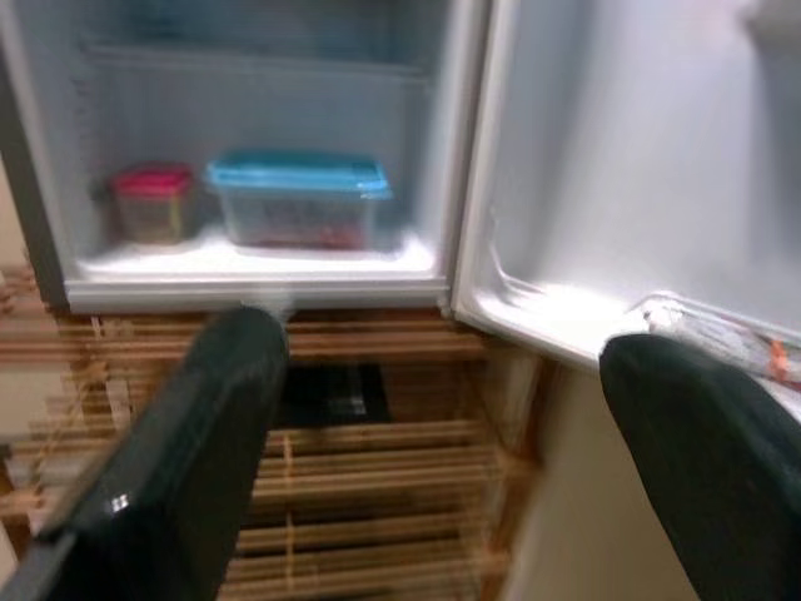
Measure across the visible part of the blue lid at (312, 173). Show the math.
Actual size: about 18.2 cm
Edges: (209, 165), (385, 179)
Size in the image = sqrt((385 - 209)^2 + (179 - 165)^2) = 177 px
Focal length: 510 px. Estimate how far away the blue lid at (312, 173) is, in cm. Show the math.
Distance = focal length * actual size / size in the image = 510 * 18.2 / 177 = 52.4 cm
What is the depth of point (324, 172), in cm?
55.0
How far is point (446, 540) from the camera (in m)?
0.818
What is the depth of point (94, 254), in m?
0.488
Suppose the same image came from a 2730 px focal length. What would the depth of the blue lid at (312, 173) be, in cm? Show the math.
Distance = focal length * actual size / size in the image = 2730 * 18.2 / 177 = 280.7 cm
